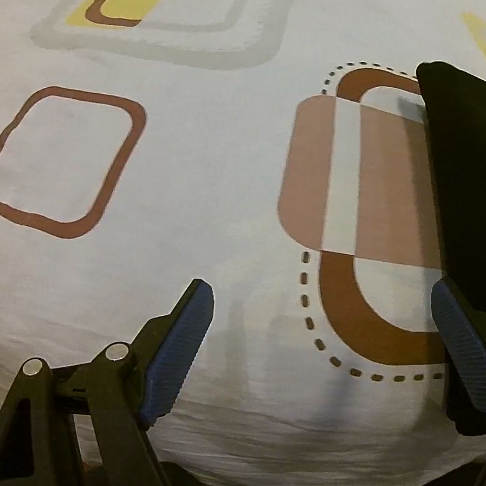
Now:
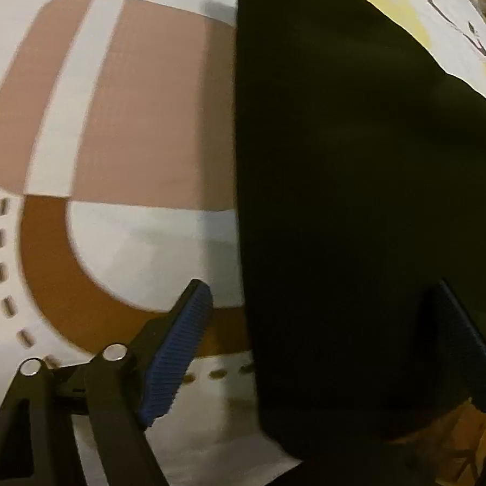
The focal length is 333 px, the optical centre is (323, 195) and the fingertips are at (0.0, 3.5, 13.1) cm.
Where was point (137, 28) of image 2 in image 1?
[376, 133]
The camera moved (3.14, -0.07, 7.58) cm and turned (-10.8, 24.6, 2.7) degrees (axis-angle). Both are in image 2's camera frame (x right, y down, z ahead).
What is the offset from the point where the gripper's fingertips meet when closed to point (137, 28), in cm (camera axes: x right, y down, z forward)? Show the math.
In image 1: (376, 133)
Lens distortion: too large to triangulate
Depth: about 13.0 cm
Right of the camera: about -9.2 cm
Down from the camera: about -8.2 cm
From the fingertips = (right, down, depth) - fingertips = (-9.2, -8.2, 13.0) - (0.0, 3.5, 13.1) = (-9.2, -11.7, -0.1) cm
Between the fingers? no
